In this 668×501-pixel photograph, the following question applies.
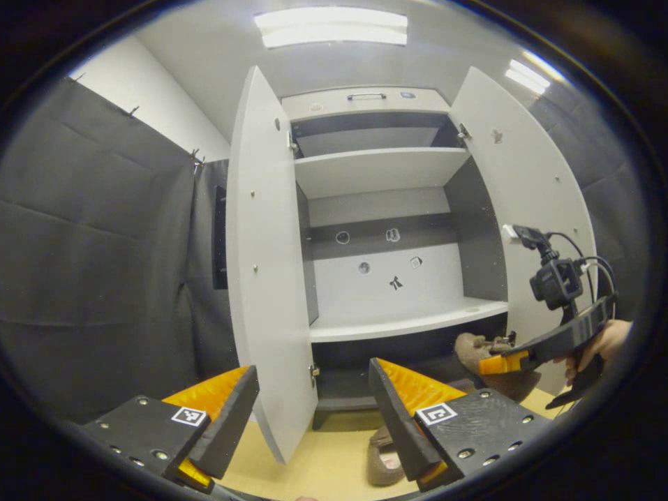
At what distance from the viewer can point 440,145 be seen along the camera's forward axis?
0.646 meters

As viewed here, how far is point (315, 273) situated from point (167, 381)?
2.935 feet

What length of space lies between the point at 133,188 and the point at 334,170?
94.0cm

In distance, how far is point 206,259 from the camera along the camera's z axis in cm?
102.1

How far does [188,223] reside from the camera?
3.472 feet

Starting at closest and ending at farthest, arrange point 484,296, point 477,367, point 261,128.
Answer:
point 477,367 < point 261,128 < point 484,296

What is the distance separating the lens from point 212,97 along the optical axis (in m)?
1.597

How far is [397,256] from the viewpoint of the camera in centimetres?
75.3

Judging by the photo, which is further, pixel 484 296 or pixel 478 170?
pixel 484 296

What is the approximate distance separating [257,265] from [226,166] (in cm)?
130.1

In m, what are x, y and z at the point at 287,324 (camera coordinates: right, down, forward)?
(-0.068, 0.129, 0.316)

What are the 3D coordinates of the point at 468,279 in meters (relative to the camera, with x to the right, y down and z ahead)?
(0.468, 0.109, 0.662)

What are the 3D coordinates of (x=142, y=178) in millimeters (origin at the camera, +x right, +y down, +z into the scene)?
(-932, -418, 739)

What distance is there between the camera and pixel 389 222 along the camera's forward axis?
2.539ft

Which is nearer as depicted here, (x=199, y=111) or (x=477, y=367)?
(x=477, y=367)

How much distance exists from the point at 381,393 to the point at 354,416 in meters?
0.537

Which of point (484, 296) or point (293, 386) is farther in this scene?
point (484, 296)

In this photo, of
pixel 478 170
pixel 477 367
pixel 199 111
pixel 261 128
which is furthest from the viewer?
pixel 199 111

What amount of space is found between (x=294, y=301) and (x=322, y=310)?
397 mm

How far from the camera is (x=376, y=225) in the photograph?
0.777 meters

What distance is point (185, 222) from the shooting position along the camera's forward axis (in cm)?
102.1

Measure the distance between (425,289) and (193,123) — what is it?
99.21 inches

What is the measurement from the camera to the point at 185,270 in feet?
3.193
